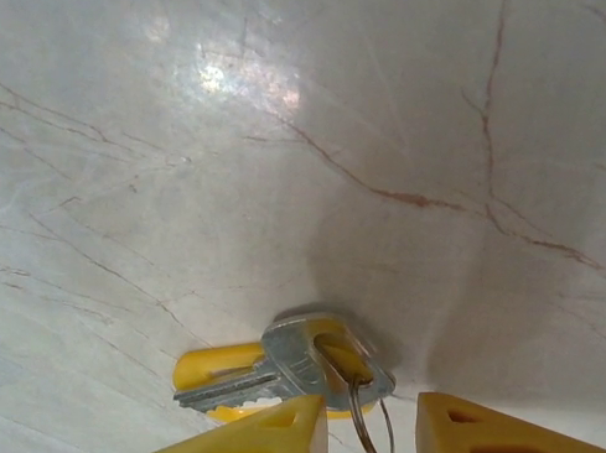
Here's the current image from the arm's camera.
To be level with the silver key at <289, 370>, the gripper must still advance 0.6 cm.
The end effector points straight at the silver key at <289, 370> after shifting 1.6 cm to the left and 0.8 cm up.
